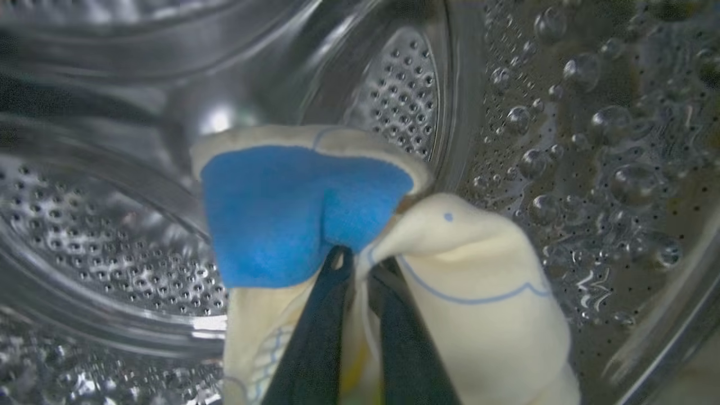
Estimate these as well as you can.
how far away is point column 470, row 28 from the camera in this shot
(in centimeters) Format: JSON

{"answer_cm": 27.3}

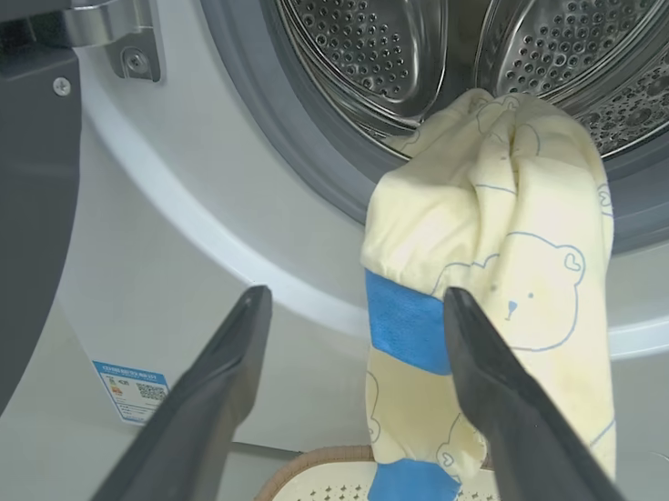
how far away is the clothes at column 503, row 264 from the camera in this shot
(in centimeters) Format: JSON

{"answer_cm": 20.7}

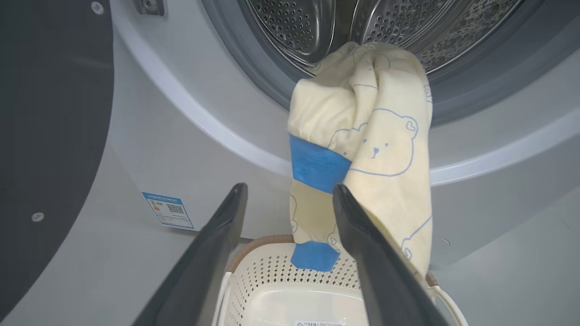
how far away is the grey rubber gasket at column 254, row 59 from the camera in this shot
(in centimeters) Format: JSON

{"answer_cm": 20.9}

